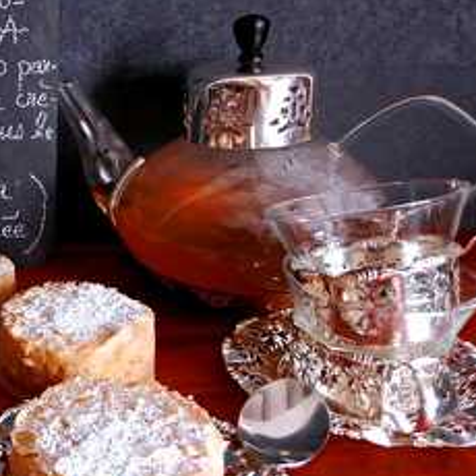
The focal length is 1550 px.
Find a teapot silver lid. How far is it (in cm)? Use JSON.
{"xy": [249, 98], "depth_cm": 65.9}
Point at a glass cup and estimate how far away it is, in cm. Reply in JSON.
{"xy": [369, 216], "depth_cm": 63.2}
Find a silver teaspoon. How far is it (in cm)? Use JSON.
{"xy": [270, 445], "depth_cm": 59.0}
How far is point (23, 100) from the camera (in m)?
0.732
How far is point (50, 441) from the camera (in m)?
0.553
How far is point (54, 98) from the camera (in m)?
0.732
